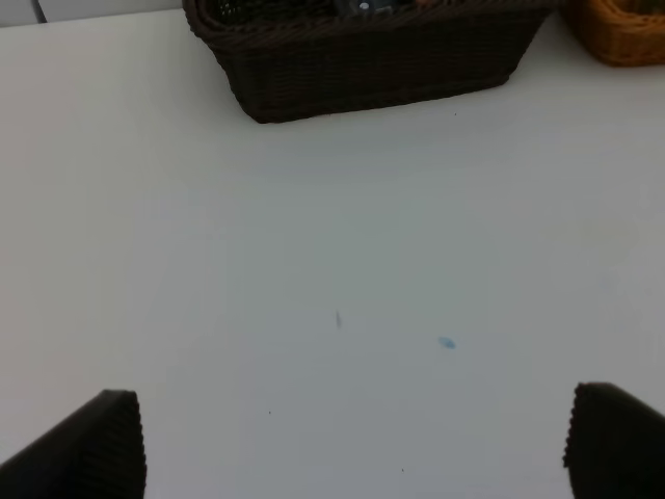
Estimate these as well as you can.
<question>Need to know the nearer one: pixel (557, 383) or the dark basket at (374, 62). Reply in plain English.</question>
<answer>Of pixel (557, 383) and the dark basket at (374, 62), the lower depth value goes to pixel (557, 383).</answer>
<question>Need to know the nearer one: pixel (417, 105) or pixel (316, 233). Reply in plain English.</question>
<answer>Of pixel (417, 105) and pixel (316, 233), the lower depth value goes to pixel (316, 233).</answer>
<question>Need to know the nearer one: pixel (126, 58) or pixel (526, 420). Reply in plain English.</question>
<answer>Of pixel (126, 58) and pixel (526, 420), the lower depth value goes to pixel (526, 420).</answer>
<question>What's the spatial distance between pixel (417, 105) and pixel (390, 368)? Reply in plain English.</question>
<answer>Measured in 3D, the distance from pixel (417, 105) to pixel (390, 368) is 9.3in.</answer>
<question>What is the distance between the camera and pixel (20, 423)? Reply in plain English.</question>
<answer>Pixel (20, 423) has a depth from the camera of 13.1in.</answer>
<question>I need the actual distance from the dark basket at (374, 62) to pixel (557, 383), not the on-screen one. Reply in plain English.</question>
<answer>Taking depth into account, the dark basket at (374, 62) and pixel (557, 383) are 9.7in apart.</answer>
<question>How far off is pixel (390, 368) from whoever took this picture? Reply in plain English.</question>
<answer>The distance from the camera to pixel (390, 368) comes out to 13.9in.</answer>
